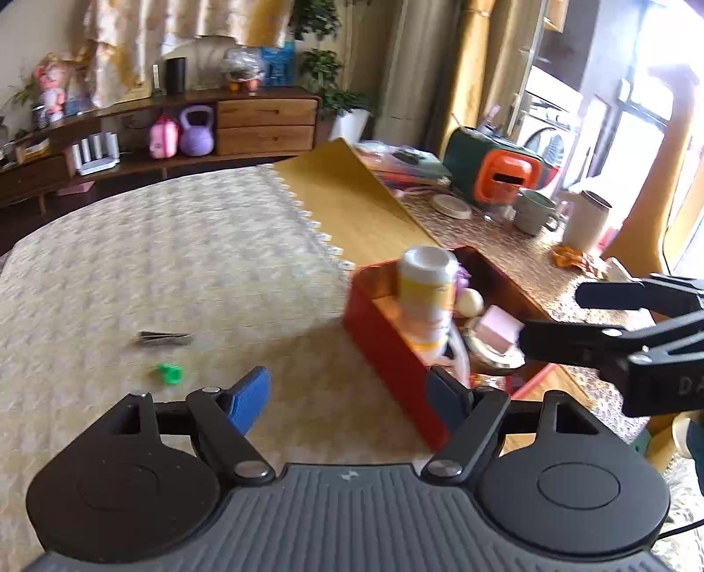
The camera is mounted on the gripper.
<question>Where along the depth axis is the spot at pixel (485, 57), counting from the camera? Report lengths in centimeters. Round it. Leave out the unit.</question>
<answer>127</answer>
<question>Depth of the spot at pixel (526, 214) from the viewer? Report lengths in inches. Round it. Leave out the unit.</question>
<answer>23</answer>
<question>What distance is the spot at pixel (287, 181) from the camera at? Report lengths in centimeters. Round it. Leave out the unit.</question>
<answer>59</answer>
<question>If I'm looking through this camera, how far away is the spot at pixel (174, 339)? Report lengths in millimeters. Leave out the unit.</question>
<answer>294</answer>
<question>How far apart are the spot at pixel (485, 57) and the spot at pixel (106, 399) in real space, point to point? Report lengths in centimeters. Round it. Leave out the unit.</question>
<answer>192</answer>
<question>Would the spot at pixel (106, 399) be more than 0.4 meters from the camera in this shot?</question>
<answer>No.</answer>
